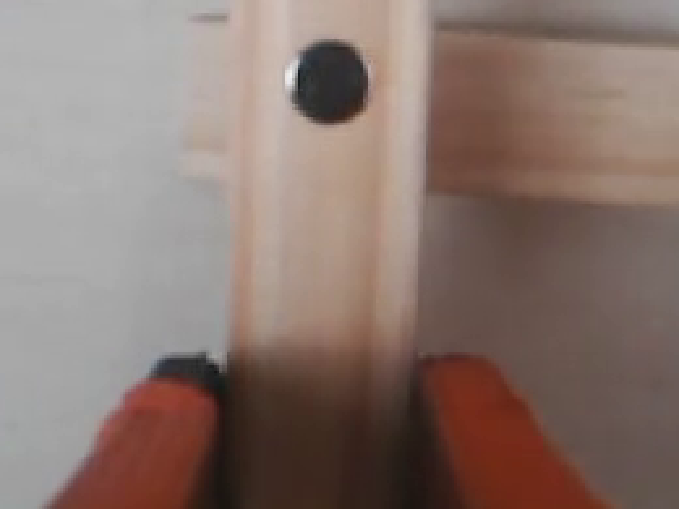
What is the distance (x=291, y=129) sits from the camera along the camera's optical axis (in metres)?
0.099

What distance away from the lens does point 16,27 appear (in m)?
0.141

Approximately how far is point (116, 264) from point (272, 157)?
0.176 feet

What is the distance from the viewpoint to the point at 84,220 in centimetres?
14.7

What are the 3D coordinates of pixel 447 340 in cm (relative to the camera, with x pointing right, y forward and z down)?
(1.3, 15.3, 1.0)

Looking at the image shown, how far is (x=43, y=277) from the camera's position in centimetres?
14.9

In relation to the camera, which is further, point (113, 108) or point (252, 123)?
point (113, 108)

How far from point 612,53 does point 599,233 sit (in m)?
0.023

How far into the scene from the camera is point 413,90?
99 mm

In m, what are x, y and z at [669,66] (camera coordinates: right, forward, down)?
(0.035, 0.136, -0.020)

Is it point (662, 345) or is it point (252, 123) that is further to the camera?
point (662, 345)

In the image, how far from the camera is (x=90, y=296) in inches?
5.88

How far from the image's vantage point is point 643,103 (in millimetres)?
137

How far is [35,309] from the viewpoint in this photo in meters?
0.149

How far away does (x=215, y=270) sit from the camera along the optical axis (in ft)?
0.486

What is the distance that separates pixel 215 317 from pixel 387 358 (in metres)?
0.050

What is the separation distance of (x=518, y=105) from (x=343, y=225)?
43mm

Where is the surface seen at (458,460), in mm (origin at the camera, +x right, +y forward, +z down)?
(8, 91, 14)

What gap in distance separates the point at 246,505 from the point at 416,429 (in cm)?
1.9
